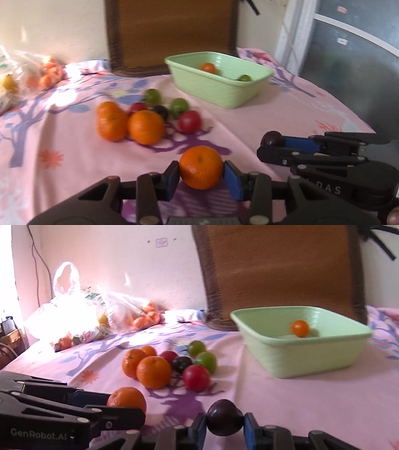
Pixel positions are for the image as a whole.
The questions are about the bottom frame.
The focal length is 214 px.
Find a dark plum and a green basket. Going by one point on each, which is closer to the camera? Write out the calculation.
Dark plum: at (223, 417), depth ≈ 12.8 cm
Green basket: at (303, 352), depth ≈ 21.3 cm
Comparison: 12.8 < 21.3
Closer: dark plum
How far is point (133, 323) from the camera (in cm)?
47.9
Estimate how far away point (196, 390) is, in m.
0.23
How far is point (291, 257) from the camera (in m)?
0.41
